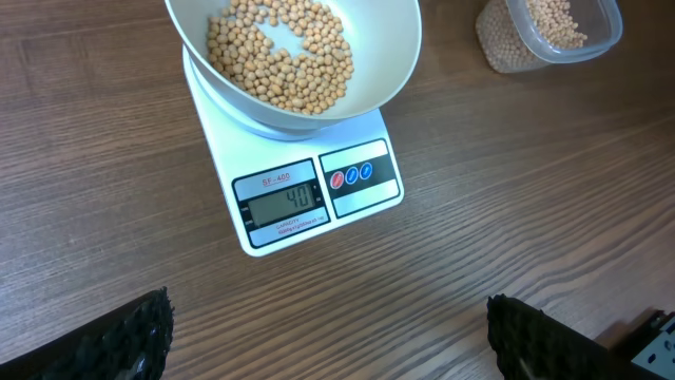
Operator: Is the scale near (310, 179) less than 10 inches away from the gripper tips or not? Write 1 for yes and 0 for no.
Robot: 1
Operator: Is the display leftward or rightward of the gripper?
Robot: Left
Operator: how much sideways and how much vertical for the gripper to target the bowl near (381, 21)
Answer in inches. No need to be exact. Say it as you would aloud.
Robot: One inch to the right; three inches up
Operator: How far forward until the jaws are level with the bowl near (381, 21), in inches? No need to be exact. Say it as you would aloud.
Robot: Nine inches
